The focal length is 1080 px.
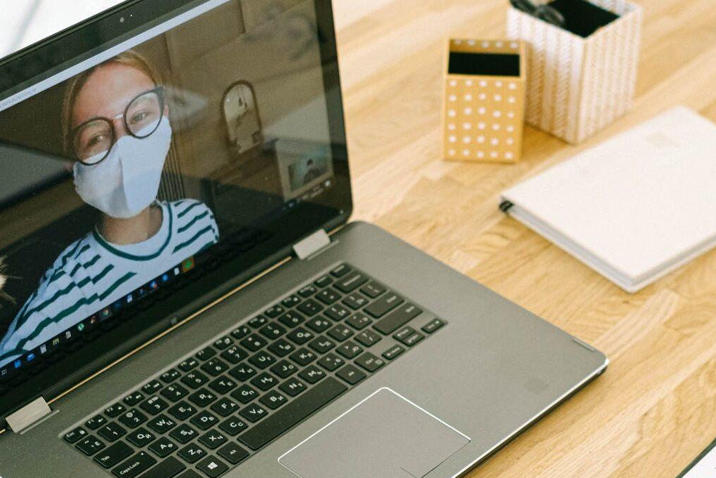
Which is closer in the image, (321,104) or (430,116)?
(321,104)

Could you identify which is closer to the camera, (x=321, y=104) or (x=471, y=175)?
(x=321, y=104)

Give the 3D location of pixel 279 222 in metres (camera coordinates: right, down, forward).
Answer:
(-0.08, -0.02, 1.11)

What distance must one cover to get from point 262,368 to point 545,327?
0.92 feet

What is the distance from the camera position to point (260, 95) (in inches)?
40.5

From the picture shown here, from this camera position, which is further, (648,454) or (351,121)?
(351,121)

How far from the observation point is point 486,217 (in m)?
1.24

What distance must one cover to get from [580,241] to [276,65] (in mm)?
387

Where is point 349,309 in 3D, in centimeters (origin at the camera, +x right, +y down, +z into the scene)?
(-1, 7, 107)

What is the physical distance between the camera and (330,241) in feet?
3.79

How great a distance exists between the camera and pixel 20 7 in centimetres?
160

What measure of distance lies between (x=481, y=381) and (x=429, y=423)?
0.24 ft

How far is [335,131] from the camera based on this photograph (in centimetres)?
111

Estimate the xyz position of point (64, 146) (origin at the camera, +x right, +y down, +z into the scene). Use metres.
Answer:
(-0.24, -0.08, 0.90)

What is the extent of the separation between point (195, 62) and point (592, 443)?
0.49m

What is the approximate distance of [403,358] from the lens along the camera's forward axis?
40.3 inches

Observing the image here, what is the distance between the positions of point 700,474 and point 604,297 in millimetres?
260

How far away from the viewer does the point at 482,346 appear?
104cm

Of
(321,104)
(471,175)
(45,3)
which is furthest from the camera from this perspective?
(45,3)

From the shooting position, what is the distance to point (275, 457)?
930 millimetres

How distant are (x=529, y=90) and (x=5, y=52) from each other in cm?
78

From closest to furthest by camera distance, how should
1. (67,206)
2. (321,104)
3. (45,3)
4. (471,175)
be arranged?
(67,206) → (321,104) → (471,175) → (45,3)

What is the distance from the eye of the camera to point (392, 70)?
1.48 meters
